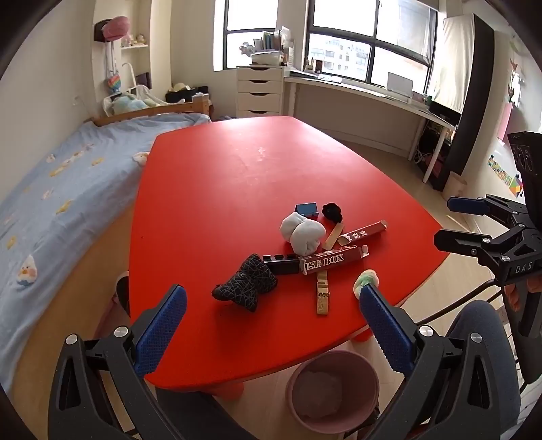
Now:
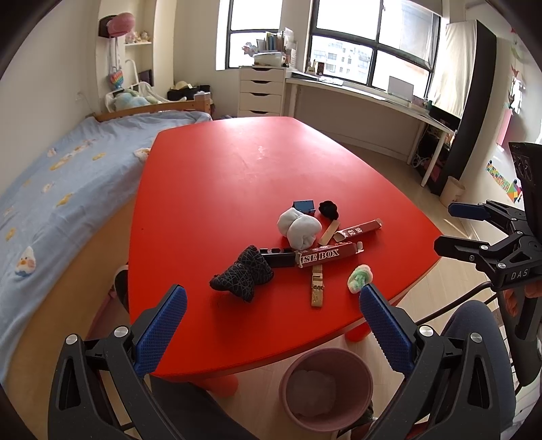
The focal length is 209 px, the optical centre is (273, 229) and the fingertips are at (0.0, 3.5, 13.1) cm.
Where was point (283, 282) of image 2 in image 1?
[287, 290]
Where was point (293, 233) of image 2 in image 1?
[296, 239]
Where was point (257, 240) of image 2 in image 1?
[260, 246]
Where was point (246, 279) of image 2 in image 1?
[249, 288]
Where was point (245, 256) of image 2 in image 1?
[247, 265]
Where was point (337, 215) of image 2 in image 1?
[341, 217]
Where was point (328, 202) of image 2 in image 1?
[331, 205]
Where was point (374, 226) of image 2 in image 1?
[379, 228]
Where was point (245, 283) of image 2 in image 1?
[249, 293]
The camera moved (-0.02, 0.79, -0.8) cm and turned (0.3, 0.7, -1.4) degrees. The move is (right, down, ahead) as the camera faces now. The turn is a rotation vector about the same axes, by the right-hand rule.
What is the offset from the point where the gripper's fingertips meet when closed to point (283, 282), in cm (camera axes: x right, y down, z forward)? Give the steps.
In image 1: (287, 290)
Lens distortion: small
With the camera's turn undone = (287, 290) rotated by (-0.3, -0.7, 1.4) degrees = (283, 291)
Shift in y = 291 - 282 = 9 px, too small to triangulate
Depth: about 22.7 cm
Right of the camera: about 1.0 cm
Down from the camera: about 5.9 cm
Offset = (right, down, depth) - fingertips = (1.0, 5.9, 22.7) - (0.0, 3.5, 13.1) = (1.0, 2.4, 9.6) cm
Between the fingers? no
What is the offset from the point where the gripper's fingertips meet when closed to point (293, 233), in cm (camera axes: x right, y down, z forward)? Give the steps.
In image 1: (296, 239)
Lens distortion: small
With the camera's turn undone = (296, 239) rotated by (-0.3, -0.7, 1.4) degrees = (293, 241)
Shift in y = 241 - 233 = 8 px, too small to triangulate
Depth: about 24.6 cm
Right of the camera = (x - centre x) * depth / focal length = (293 - 273) * 24.6 / 209 = 2.4 cm
Down from the camera = (y - centre y) * depth / focal length = (233 - 229) * 24.6 / 209 = 0.5 cm
Offset = (right, down, depth) - fingertips = (2.4, 0.5, 24.6) - (0.0, 3.5, 13.1) = (2.4, -3.0, 11.5) cm
Between the fingers? no
